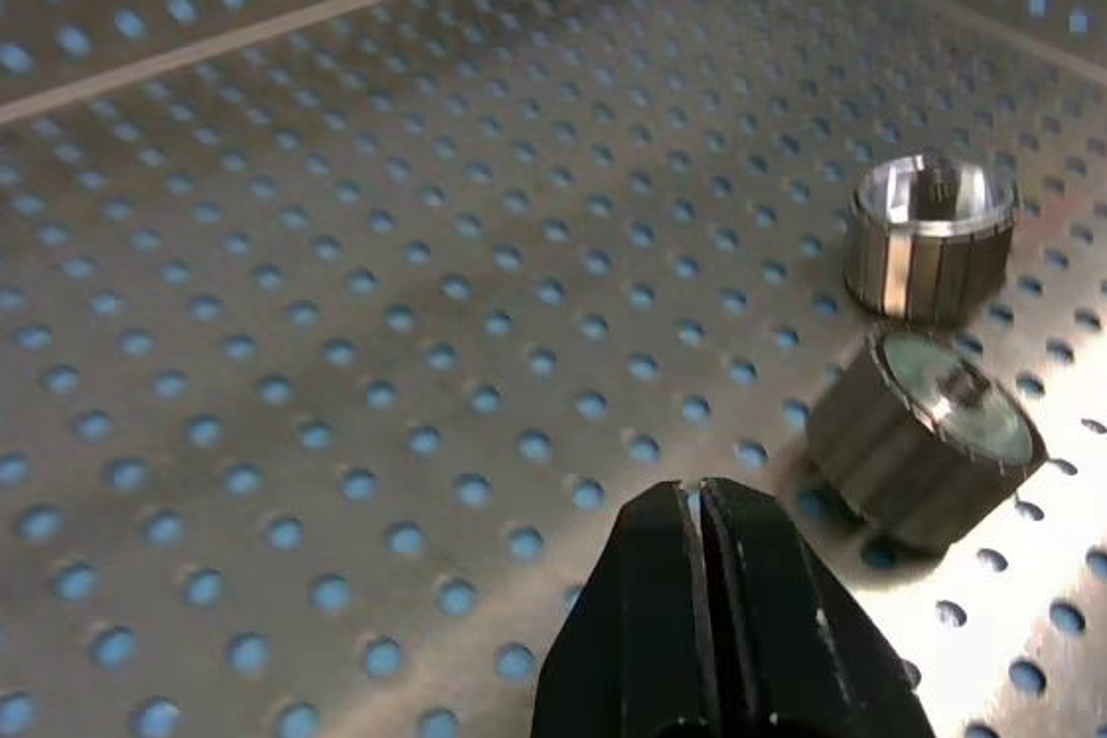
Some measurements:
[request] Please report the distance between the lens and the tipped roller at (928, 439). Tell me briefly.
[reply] From the viewpoint of this photo, the tipped roller at (928, 439) is 13.0 cm away.
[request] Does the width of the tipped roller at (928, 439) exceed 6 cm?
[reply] no
